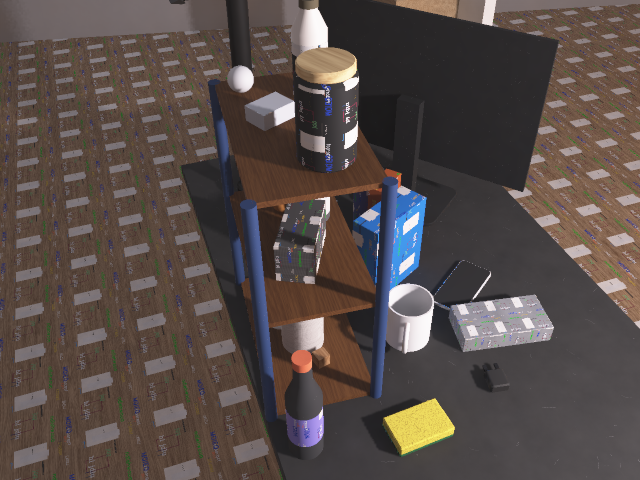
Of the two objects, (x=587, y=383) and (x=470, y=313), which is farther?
(x=470, y=313)

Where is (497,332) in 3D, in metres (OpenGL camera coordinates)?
(0.339, -0.177, -1.232)

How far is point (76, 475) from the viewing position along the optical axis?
6.231 ft

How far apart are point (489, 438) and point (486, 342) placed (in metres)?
0.20

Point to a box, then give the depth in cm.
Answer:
(270, 111), 95.9 cm

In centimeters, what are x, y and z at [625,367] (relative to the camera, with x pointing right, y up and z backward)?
(57.4, -24.0, -121.3)

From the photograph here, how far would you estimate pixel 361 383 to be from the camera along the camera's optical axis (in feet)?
3.88

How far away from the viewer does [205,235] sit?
4.993 feet

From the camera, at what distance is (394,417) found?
1.11 meters

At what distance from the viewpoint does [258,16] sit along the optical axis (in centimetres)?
432.5

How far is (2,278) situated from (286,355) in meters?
1.76

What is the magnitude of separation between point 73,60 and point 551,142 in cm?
287.5

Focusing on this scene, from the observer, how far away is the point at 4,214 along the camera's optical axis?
2.85 meters

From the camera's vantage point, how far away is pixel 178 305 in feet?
7.92

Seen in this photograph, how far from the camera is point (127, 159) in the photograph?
3.17 meters

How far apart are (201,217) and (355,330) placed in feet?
1.69

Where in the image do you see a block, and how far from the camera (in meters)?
(321, 357), 1.198 meters

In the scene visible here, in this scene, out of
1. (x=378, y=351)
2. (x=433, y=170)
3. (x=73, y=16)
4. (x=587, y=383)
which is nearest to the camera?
(x=378, y=351)

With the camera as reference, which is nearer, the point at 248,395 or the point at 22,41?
the point at 248,395
